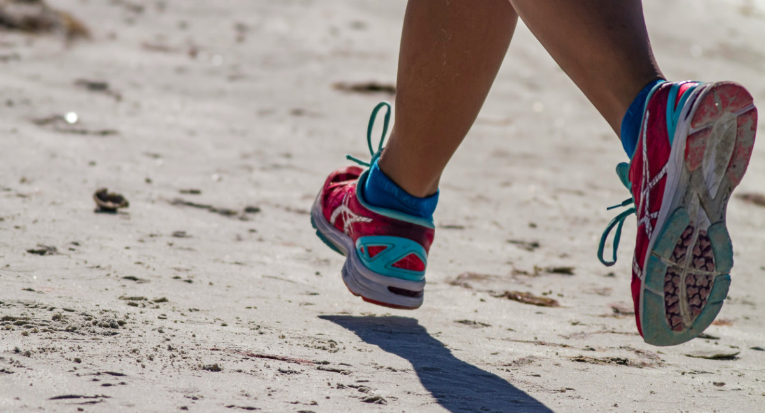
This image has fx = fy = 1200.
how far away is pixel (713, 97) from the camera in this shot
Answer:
109.8 centimeters or so.
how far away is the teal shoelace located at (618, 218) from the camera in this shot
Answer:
128.3 centimeters or so.
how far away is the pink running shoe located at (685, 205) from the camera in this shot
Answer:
111.1 centimeters or so.
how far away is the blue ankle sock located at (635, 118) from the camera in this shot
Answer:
114.7 centimeters or so.
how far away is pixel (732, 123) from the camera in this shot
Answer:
111.2 centimeters or so.
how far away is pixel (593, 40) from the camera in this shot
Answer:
114.9 centimeters or so.
